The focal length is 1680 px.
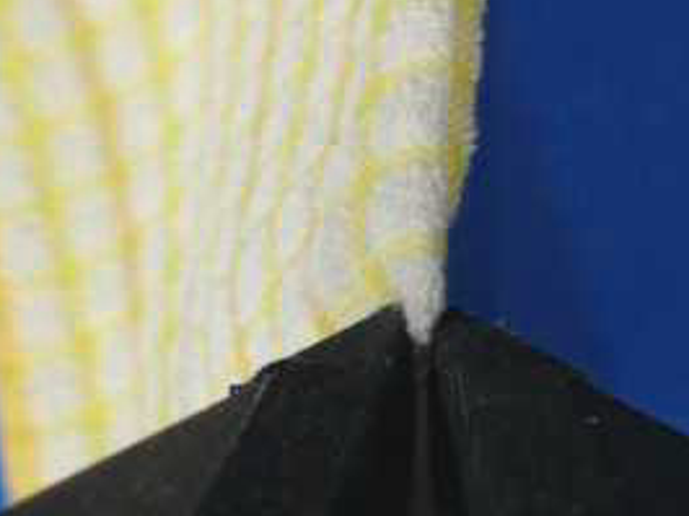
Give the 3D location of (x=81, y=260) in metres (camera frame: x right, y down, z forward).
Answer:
(-0.044, 0.000, 0.287)

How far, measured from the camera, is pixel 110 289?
284mm

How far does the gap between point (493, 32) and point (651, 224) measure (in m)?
0.044

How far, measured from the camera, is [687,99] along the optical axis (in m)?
0.280

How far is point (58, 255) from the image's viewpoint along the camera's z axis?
11.33 inches

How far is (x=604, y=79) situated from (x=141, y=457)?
0.630 feet

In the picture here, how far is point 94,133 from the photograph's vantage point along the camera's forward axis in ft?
0.963

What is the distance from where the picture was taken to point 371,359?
0.131 meters

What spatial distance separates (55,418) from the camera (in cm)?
28.0

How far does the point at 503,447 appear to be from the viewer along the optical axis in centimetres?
10.9

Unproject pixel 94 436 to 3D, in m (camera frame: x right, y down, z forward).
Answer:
(-0.041, 0.029, 0.277)

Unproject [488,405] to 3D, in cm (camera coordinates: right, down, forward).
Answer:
(1.0, 1.0, 11.8)

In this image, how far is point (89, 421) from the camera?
0.278 metres

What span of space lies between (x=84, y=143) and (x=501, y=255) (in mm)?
75

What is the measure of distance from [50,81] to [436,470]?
0.175 meters

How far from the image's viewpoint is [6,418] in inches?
11.09
